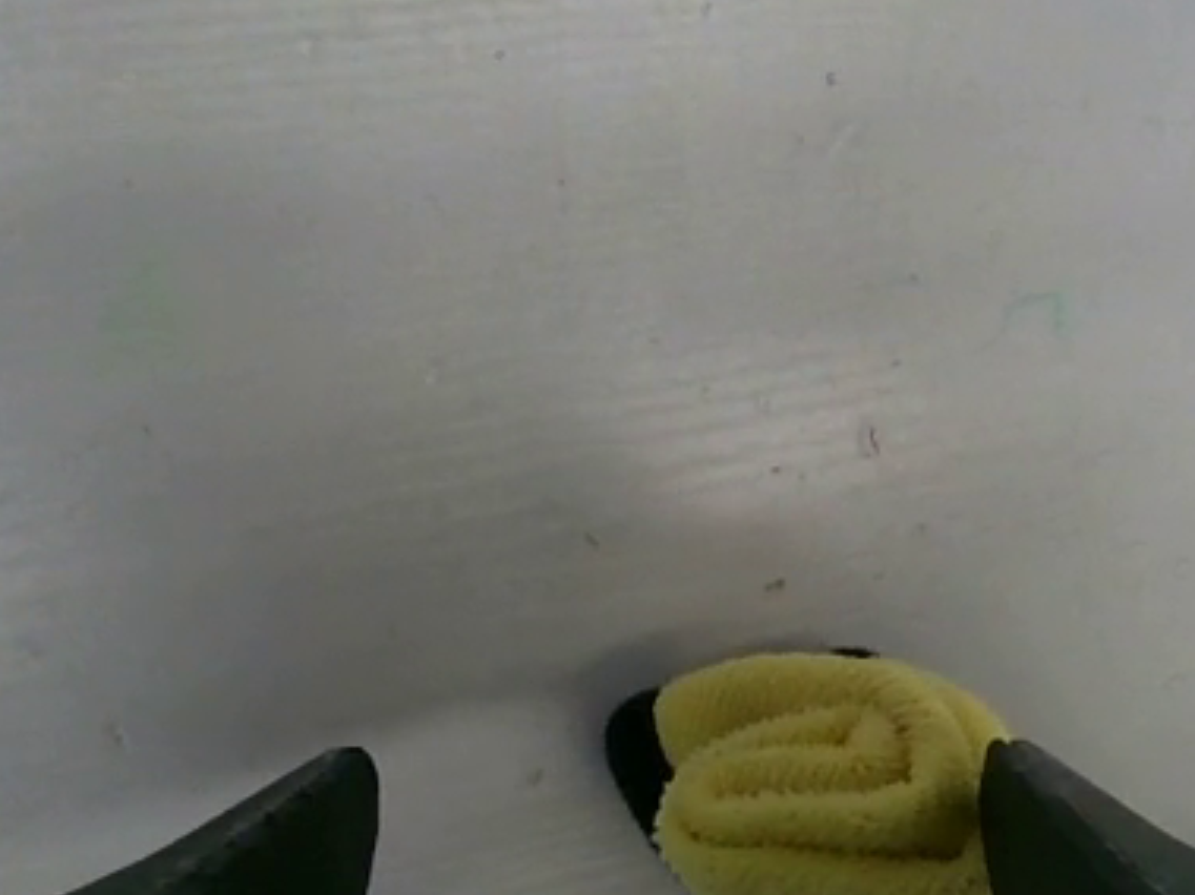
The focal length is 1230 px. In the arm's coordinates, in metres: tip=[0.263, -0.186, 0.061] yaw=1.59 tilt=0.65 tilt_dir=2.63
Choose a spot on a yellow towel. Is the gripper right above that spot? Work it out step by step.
Yellow towel: pixel (824, 814)
Going straight down, the gripper lands at: (577, 622)
Offset right in the picture ≈ 0.020 m
Offset up in the picture ≈ -0.011 m
Picture right, in the arm's axes = (cos(yaw), sin(yaw)) = (cos(1.59), sin(1.59)) = (-0.019, 1.000)
Picture up, in the arm's axes = (-sin(yaw), cos(yaw)) = (-1.000, -0.019)
Move = offset right · picture right + offset up · picture up = 0.020 · (-0.019, 1.000) + (-0.011) · (-1.000, -0.019) = (0.011, 0.020) m
Goal = tip + move = (0.263, -0.186) + (0.011, 0.020) = (0.274, -0.166) m
Length of the move = √(0.011² + 0.020²) = 0.023 m
Lined up (within 0.02 m)? 0.023 ≥ 0.02, so no
